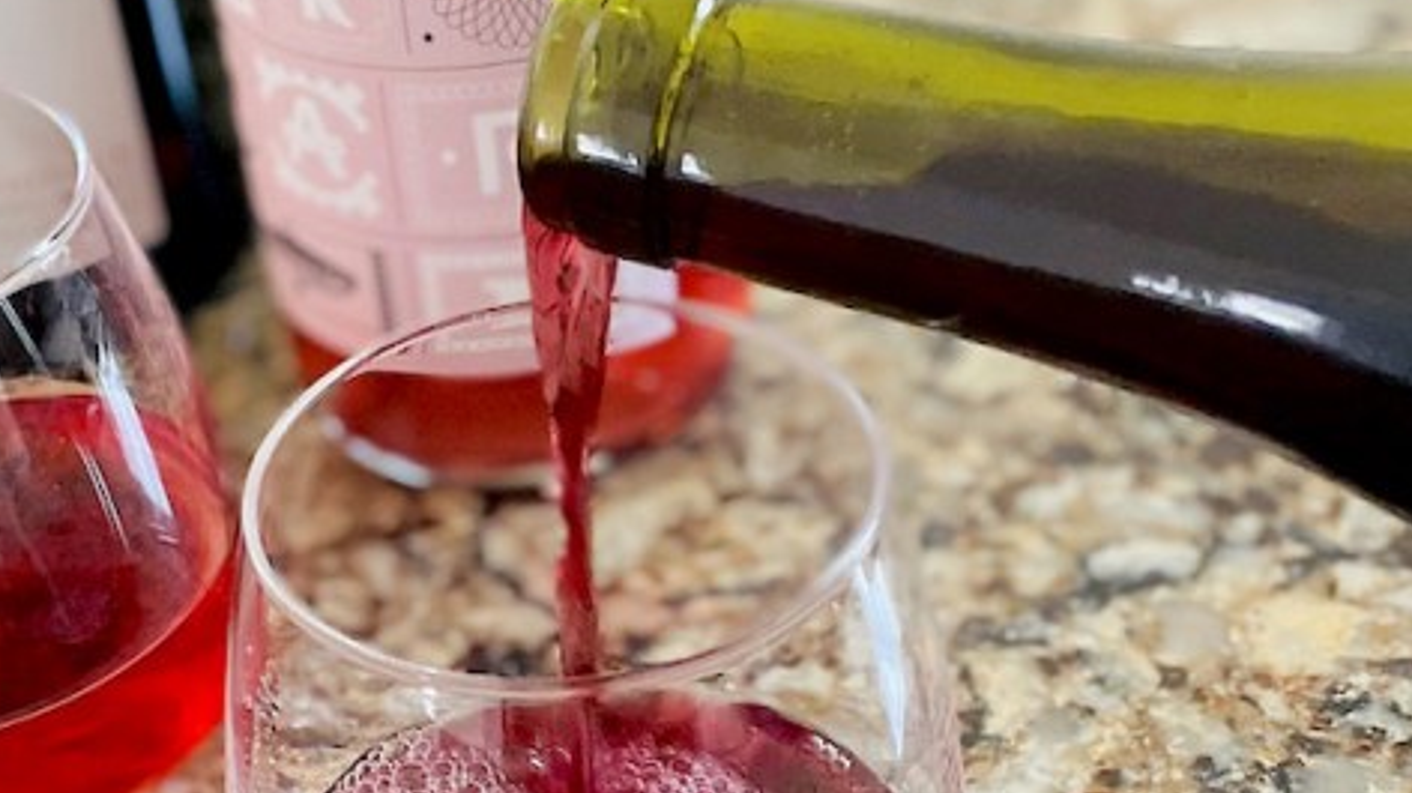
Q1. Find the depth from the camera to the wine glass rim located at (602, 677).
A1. approximately 0.384 meters

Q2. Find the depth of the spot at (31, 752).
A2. approximately 0.463 meters

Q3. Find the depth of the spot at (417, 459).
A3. approximately 0.530 meters

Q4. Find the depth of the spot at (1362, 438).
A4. approximately 0.408 meters

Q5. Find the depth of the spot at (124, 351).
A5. approximately 0.458 meters

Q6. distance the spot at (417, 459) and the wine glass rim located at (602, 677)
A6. approximately 0.150 meters

